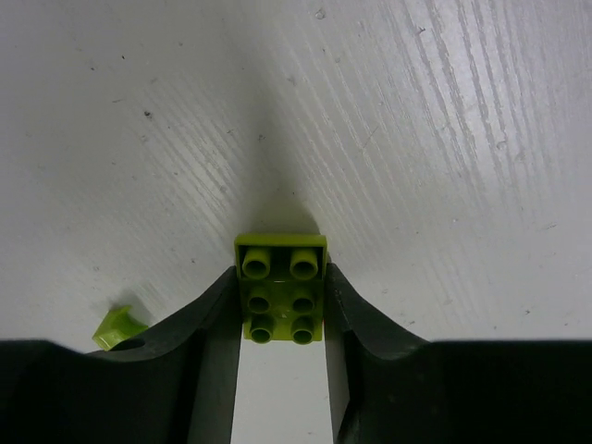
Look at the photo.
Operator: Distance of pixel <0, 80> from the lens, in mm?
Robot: 113mm
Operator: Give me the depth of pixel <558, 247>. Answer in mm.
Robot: 142mm
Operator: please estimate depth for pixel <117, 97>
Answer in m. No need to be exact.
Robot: 0.12m
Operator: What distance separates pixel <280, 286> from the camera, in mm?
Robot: 135mm
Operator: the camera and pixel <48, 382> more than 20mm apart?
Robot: Yes
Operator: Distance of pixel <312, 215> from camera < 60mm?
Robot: No
